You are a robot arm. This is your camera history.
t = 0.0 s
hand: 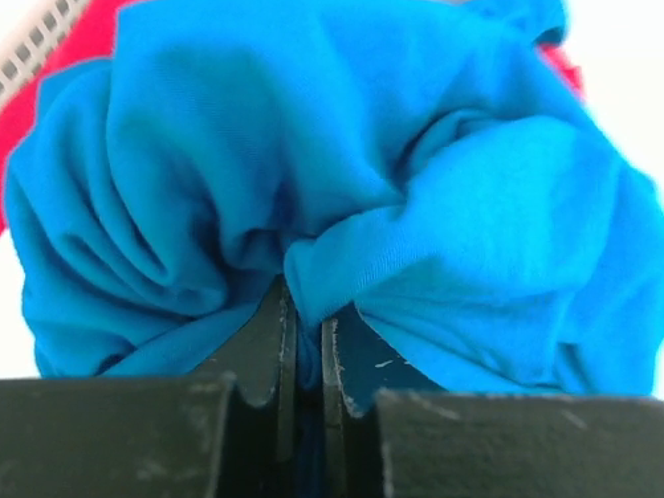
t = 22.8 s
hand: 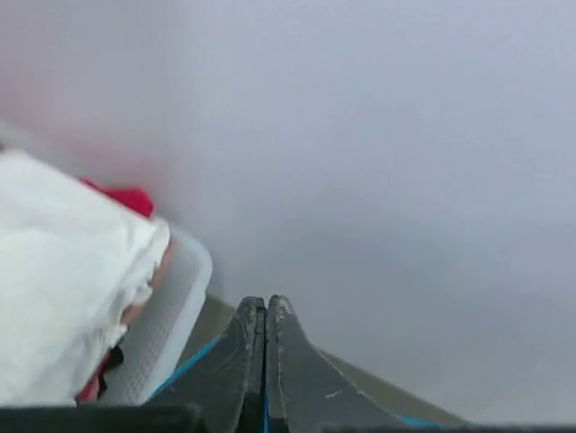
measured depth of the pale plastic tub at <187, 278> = 62.5 centimetres
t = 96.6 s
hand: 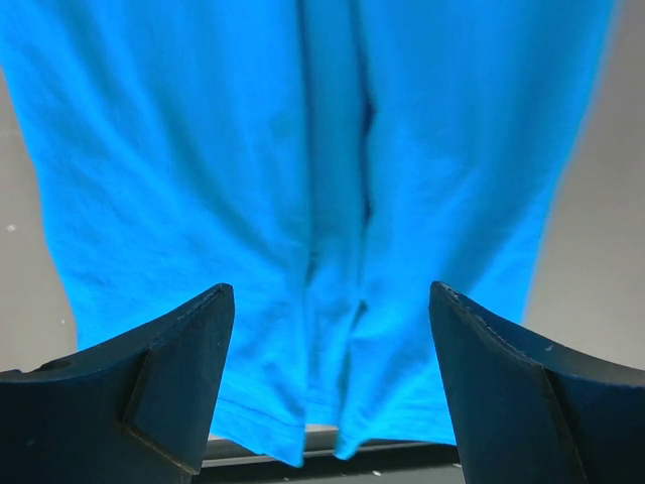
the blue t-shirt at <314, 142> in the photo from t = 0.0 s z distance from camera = 12.3 centimetres
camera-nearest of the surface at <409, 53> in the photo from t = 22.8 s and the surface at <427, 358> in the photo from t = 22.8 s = The surface at <409, 53> in the photo from t = 22.8 s
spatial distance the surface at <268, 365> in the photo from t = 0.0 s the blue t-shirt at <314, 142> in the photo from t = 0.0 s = 5.9 centimetres
